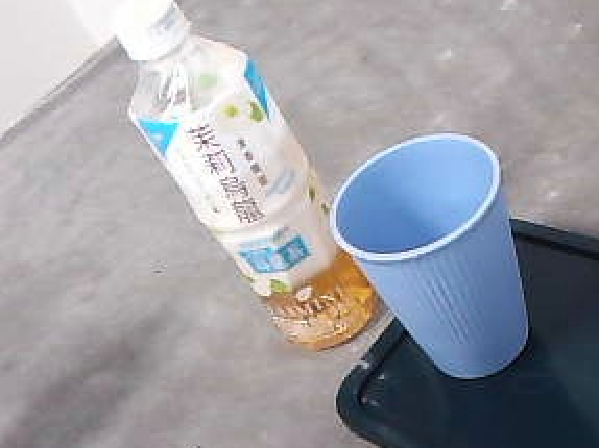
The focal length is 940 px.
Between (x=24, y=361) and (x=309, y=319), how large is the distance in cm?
23.6

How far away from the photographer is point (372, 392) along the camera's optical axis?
0.498m

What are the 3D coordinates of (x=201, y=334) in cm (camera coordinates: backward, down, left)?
(-60.2, 7.0, 6.1)

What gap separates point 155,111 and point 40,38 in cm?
106.2

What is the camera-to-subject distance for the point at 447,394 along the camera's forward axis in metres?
0.474

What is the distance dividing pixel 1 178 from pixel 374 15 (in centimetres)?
35.0

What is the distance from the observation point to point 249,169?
1.510ft

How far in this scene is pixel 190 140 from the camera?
0.447 m

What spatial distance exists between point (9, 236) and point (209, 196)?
37.4 cm

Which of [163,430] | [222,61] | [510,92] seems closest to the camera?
[222,61]

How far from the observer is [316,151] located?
69.7 centimetres

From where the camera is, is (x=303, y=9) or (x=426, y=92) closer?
(x=426, y=92)

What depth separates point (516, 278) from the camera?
45.5 cm

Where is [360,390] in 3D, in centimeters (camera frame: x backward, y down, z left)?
(-50.2, 9.0, -3.2)

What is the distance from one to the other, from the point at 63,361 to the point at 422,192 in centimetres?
29.6

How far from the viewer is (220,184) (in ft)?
1.512

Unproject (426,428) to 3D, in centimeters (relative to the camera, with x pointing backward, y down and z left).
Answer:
(-46.5, 10.3, -6.3)

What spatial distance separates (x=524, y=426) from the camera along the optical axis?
438 mm

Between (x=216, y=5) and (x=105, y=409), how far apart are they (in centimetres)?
48.2

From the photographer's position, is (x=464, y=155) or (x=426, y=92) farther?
(x=426, y=92)

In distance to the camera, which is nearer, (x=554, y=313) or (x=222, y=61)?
(x=222, y=61)

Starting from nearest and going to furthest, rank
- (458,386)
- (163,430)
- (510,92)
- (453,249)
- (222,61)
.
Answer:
1. (453,249)
2. (222,61)
3. (458,386)
4. (163,430)
5. (510,92)

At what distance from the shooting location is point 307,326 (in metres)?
0.527
